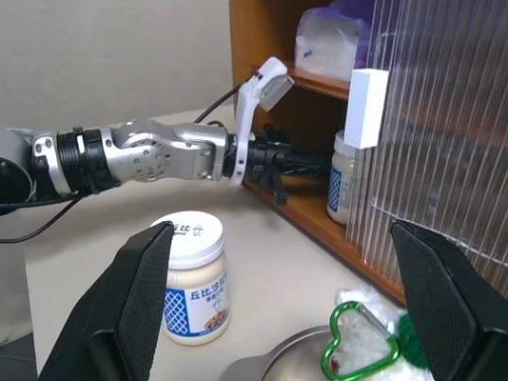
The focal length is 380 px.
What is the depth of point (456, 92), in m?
0.237
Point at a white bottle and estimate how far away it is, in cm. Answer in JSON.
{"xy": [196, 303], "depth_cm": 27.4}
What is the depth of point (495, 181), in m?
0.233
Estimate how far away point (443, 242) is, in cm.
8.9
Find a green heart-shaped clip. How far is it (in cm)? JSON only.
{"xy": [376, 367], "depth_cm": 19.2}
